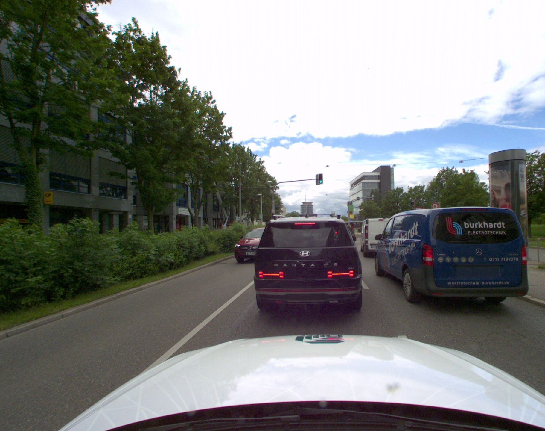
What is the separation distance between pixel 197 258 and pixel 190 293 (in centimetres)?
768

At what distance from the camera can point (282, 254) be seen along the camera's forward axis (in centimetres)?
439

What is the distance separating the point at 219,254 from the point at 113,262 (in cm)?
802

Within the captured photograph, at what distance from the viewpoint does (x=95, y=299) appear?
7214mm

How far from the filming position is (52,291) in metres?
7.05

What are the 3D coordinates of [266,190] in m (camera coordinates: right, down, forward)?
(-0.53, -4.17, 51.58)

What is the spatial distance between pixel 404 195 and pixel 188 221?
1852 inches

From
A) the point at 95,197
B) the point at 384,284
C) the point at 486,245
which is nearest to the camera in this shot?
the point at 486,245

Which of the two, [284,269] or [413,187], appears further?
[413,187]

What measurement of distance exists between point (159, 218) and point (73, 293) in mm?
29352

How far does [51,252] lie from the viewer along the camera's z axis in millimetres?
6635

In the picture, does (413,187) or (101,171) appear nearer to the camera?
(101,171)

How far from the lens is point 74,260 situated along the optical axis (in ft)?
24.4

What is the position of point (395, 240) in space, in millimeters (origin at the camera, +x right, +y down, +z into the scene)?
(2874, 564, 6332)

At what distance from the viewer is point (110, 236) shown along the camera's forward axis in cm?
986

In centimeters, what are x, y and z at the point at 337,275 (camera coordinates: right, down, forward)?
(102, 91, 433)

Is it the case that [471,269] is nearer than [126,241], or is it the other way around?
[471,269]

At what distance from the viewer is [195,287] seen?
831cm

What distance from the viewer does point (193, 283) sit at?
905cm

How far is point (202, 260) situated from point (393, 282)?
957 cm

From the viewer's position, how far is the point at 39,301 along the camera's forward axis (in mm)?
6738

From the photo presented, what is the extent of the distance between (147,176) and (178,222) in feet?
68.5

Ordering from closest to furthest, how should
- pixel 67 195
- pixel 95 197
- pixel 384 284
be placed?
pixel 384 284 → pixel 67 195 → pixel 95 197
